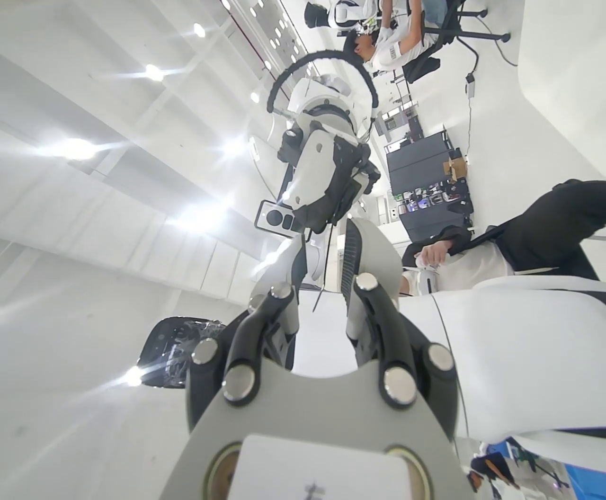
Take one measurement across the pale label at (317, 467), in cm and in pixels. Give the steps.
Physical size ≈ 3.7 cm
Edge pixels: (236, 467), (408, 467)
Size in pixels = 408 - 236 = 172 px
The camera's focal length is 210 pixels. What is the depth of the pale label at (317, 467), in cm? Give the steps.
Distance from the camera = focal length · physical size / size in pixels = 210 · 3.7 / 172 = 4.5 cm
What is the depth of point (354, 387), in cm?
6.0
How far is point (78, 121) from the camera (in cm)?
352.5
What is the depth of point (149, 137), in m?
3.98
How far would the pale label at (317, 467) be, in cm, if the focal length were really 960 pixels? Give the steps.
Distance from the camera = focal length · physical size / size in pixels = 960 · 3.7 / 172 = 20.7 cm
